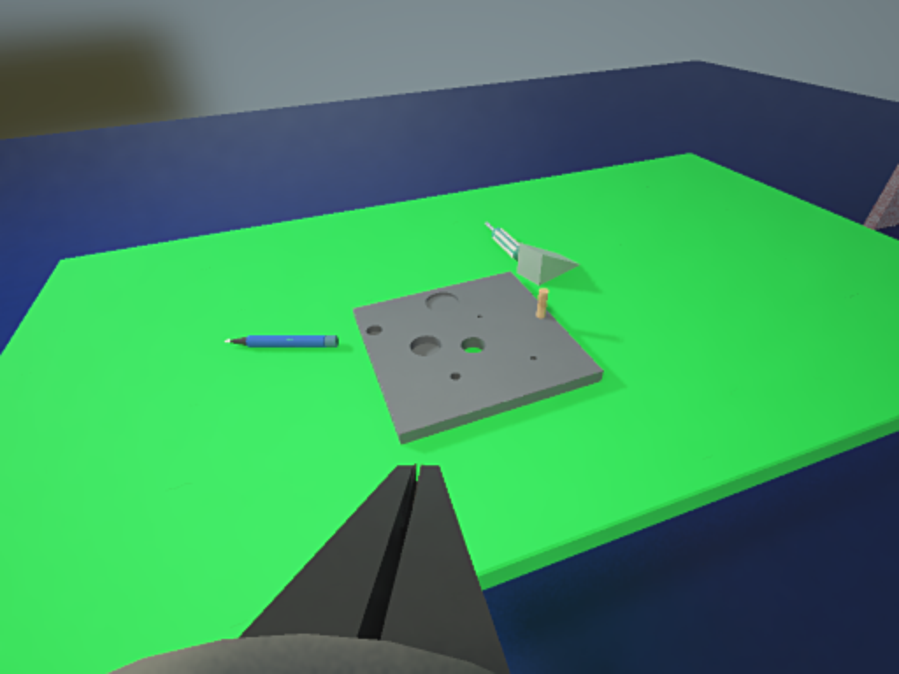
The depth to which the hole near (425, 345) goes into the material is 1 centimetre.
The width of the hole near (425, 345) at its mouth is 3 centimetres.
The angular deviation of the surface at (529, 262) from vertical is 1 deg.
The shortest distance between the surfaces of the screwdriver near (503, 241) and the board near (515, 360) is 5 centimetres.
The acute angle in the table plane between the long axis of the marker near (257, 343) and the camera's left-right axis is 2 deg.
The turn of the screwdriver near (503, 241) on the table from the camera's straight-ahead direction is 20 deg.
